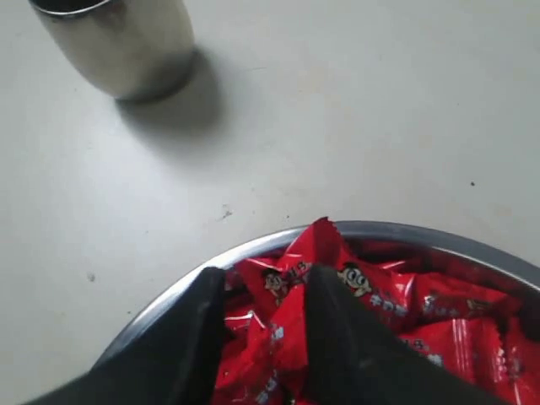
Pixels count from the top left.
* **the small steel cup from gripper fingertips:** 6 inches
